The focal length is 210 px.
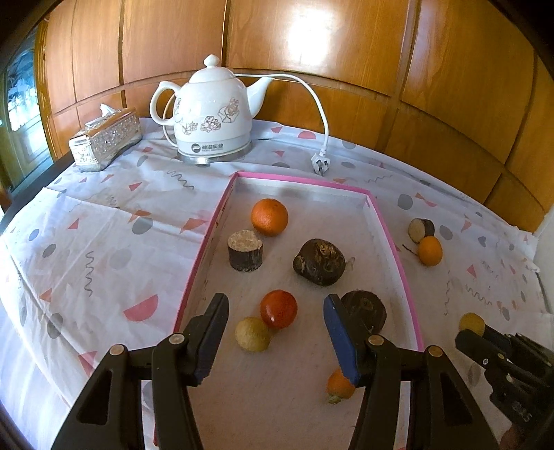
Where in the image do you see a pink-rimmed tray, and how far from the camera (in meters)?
(199, 263), 0.170 meters

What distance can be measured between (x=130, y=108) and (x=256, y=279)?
52.8 cm

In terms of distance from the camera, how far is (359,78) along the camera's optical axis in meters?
0.32

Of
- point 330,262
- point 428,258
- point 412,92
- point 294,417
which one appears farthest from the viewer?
point 412,92

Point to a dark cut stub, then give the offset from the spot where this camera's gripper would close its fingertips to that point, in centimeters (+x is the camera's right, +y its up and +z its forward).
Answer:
(421, 230), offset (20.5, 4.9, 11.6)

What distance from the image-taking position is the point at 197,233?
23.0 cm

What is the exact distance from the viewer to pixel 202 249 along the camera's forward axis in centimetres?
17.7

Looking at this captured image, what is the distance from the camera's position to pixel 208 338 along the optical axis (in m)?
0.08

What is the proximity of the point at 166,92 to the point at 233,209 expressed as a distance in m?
0.47

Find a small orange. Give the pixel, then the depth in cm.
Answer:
[430,251], 21.9 cm

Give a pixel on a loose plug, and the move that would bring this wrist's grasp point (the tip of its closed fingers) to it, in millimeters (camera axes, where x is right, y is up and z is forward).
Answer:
(319, 164), offset (77, 166, 215)

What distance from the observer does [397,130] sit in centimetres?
36.8

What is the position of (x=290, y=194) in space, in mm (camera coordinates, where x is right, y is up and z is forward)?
(21, 63, 282)

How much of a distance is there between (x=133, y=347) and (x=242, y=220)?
0.18 metres

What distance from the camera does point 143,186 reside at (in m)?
0.29

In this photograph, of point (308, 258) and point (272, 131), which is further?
point (272, 131)

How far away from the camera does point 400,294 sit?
17.3 cm

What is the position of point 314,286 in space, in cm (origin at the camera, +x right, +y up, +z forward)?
(3.7, -4.2, 19.3)

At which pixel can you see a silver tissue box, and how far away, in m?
[106,138], 0.313 m

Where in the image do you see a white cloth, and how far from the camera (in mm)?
(104, 222), 228 mm

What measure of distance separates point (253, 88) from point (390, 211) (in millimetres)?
310

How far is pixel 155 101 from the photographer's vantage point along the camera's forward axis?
0.29 m

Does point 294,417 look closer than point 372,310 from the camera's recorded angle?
Yes
